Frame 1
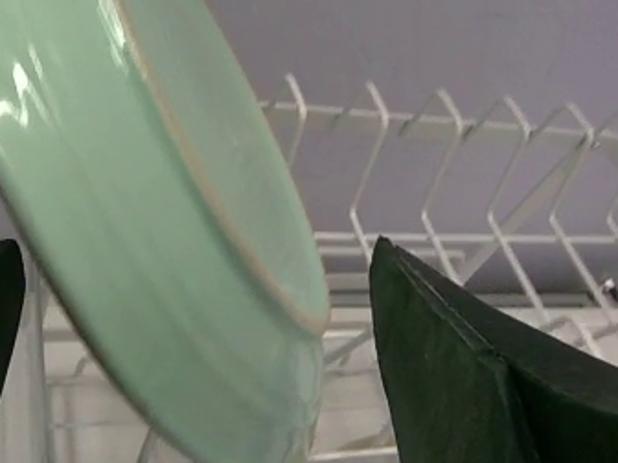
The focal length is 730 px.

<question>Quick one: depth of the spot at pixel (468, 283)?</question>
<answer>Approximately 0.658m</answer>
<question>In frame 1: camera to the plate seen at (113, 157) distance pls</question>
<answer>Approximately 0.122m</answer>
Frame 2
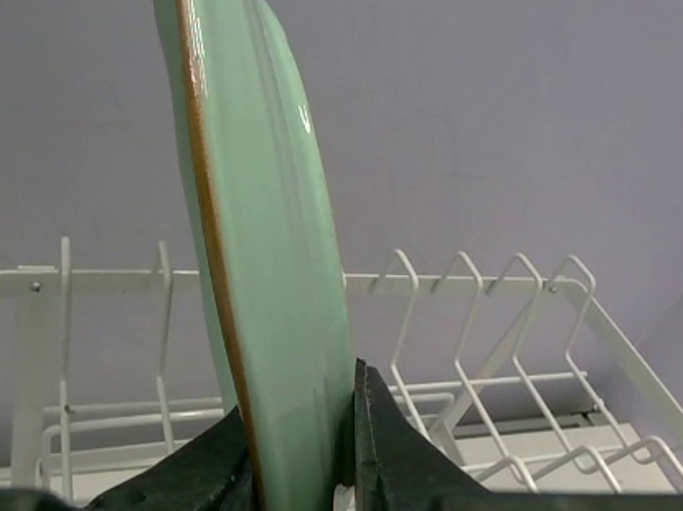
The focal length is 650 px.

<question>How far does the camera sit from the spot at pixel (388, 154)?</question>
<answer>Approximately 0.399m</answer>
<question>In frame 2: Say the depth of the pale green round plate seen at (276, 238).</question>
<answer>Approximately 0.097m</answer>
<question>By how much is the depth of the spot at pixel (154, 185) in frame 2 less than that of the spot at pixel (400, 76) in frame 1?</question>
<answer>0.089m</answer>
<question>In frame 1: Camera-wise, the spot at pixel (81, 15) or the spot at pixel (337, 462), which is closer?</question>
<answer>The spot at pixel (81, 15)</answer>
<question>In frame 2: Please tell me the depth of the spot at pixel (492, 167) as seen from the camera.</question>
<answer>Approximately 0.432m</answer>
